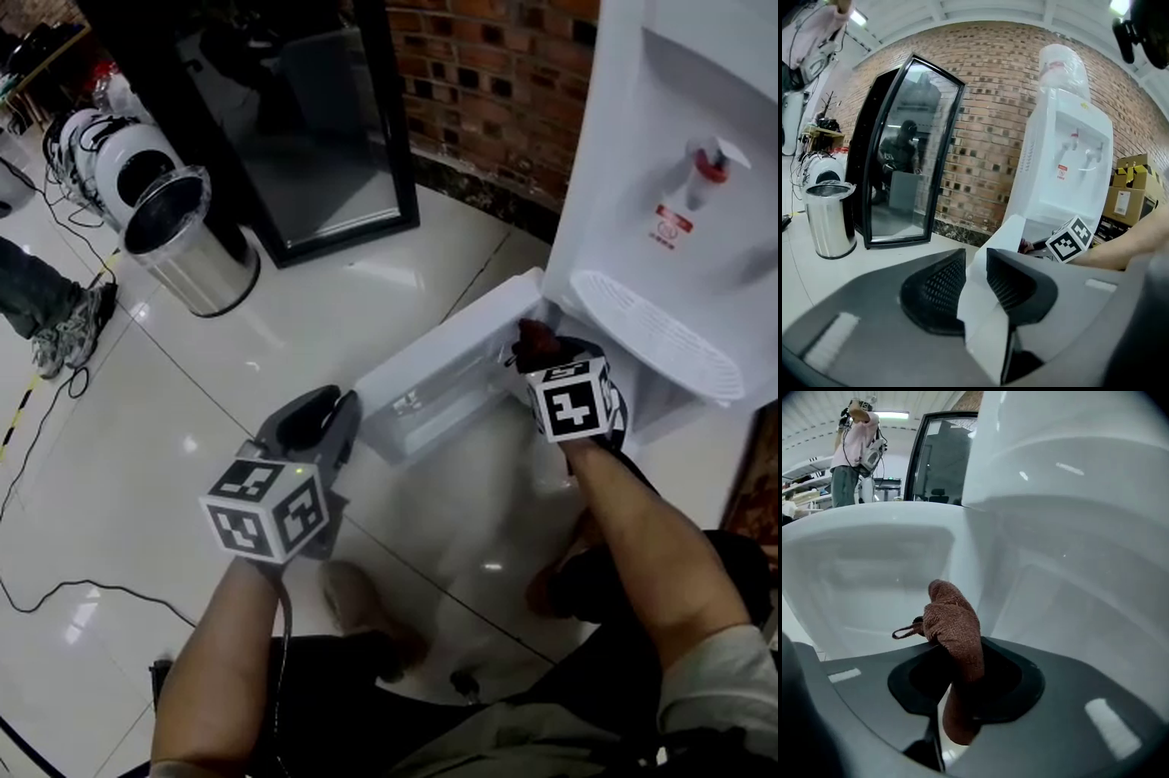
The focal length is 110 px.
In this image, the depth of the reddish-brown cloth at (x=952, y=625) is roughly 3.2 inches.
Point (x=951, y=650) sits 3.0 inches from the camera.
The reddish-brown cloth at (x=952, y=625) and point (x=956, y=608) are 0.6 inches apart.
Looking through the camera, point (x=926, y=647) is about 2.9 inches away.
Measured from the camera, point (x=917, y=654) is 2.4 inches away.
